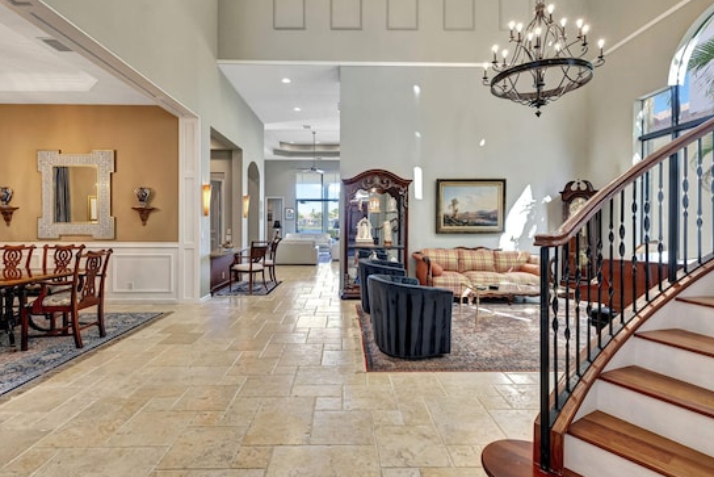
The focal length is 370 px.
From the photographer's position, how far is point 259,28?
652 cm

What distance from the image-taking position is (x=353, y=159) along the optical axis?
6686mm

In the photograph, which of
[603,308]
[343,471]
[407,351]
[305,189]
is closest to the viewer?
[343,471]

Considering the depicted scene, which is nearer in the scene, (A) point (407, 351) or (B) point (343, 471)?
(B) point (343, 471)

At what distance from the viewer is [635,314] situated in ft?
6.85

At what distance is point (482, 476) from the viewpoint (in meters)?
1.94

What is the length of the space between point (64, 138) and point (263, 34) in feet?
11.9

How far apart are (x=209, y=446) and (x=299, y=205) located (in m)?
13.0

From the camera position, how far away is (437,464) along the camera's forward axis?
203 centimetres

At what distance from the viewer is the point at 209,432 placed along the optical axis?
2291 millimetres

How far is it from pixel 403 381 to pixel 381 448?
935 mm

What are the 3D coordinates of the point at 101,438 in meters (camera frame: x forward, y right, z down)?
(2.22, -1.52, 1.19)

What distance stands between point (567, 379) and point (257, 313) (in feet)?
13.7

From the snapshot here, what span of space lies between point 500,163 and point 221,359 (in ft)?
18.5

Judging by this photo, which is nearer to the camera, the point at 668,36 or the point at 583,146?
the point at 668,36

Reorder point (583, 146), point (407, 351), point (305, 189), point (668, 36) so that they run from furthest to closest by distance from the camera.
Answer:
point (305, 189), point (583, 146), point (668, 36), point (407, 351)

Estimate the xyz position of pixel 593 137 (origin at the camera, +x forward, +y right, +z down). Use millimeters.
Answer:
(6587, 4157, -1778)

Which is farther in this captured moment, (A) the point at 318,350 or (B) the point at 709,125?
(A) the point at 318,350

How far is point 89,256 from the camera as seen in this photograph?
3.91m

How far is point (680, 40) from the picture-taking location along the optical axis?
16.4 ft

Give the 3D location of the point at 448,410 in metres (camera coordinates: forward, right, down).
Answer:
(2.60, 0.63, 1.18)

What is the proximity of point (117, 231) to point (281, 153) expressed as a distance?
8.18 m

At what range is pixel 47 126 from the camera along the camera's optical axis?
18.7 ft
